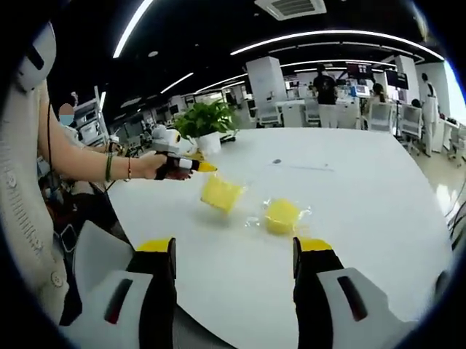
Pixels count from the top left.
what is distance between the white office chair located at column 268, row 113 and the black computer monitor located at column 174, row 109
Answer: around 407.1 centimeters
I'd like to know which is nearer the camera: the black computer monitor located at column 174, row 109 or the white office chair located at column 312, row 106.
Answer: the white office chair
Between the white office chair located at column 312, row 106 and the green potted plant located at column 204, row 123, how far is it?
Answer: around 271.5 centimeters
